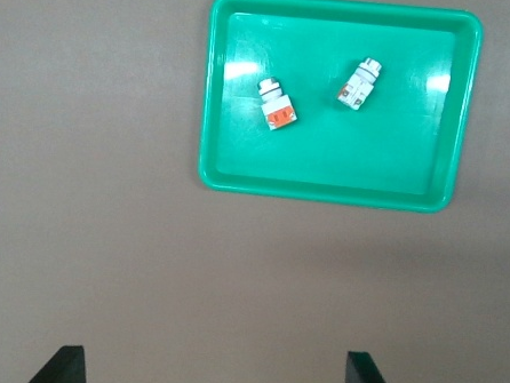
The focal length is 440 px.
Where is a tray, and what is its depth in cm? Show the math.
Location: (389, 153)
Edges: (204, 90), (466, 113)
Size in pixels = √((466 - 204)² + (113 - 90)²) = 263 px
True size ≈ 33.6 cm
Depth = focal length · true size / size in pixels = 440 · 33.6 / 263 = 56.2 cm
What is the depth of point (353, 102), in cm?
55.6
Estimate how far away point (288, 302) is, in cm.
64.7
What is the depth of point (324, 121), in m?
0.596
